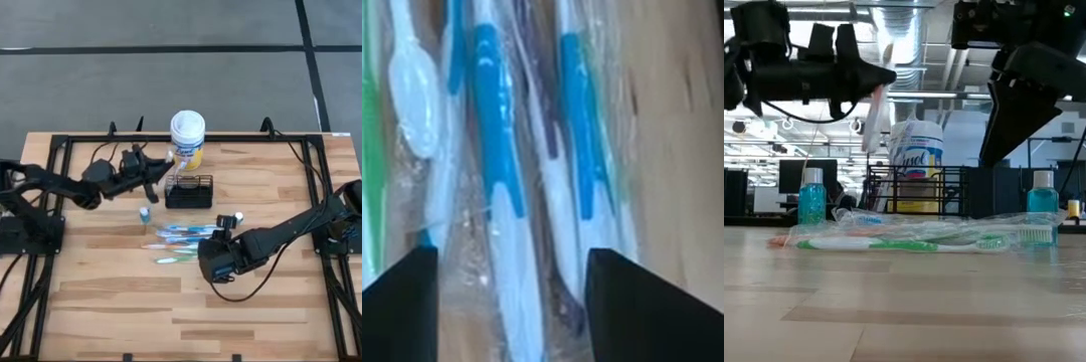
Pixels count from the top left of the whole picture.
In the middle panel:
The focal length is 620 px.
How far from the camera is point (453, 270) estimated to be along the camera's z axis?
18.5cm

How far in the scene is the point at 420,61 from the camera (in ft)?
0.573

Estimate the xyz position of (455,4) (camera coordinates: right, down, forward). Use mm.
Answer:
(-27, -55, 189)

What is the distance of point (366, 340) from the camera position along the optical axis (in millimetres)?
68

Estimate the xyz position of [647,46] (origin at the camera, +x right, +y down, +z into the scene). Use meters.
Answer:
(0.038, -0.050, 0.237)

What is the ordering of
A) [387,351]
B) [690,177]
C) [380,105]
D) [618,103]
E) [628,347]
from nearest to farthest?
[387,351]
[628,347]
[380,105]
[618,103]
[690,177]

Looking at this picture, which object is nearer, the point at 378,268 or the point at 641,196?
the point at 378,268

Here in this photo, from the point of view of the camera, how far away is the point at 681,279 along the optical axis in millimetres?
237

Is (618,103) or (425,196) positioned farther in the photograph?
(618,103)

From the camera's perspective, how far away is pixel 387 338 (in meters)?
0.069

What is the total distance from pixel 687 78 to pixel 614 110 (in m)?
0.047

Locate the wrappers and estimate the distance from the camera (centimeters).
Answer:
[472,127], 18.8 centimeters

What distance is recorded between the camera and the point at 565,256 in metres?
0.198

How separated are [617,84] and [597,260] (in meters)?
0.121

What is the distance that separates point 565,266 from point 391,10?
0.095 meters

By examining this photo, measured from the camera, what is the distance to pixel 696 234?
0.793ft

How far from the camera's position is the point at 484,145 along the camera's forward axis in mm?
188

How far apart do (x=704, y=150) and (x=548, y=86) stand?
0.079 m
